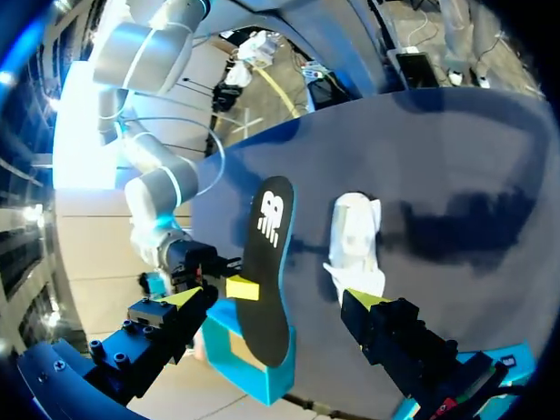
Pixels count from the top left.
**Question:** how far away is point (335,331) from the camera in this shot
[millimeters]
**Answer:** Roughly 433 mm.

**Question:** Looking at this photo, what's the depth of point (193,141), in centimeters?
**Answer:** Roughly 207.1 cm.

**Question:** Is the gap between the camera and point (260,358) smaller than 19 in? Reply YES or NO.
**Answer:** YES.

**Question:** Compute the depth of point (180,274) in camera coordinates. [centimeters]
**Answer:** Roughly 22.2 cm.

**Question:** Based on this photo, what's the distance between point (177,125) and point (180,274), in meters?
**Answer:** Roughly 2.228 m.

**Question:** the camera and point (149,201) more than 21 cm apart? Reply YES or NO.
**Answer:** YES.

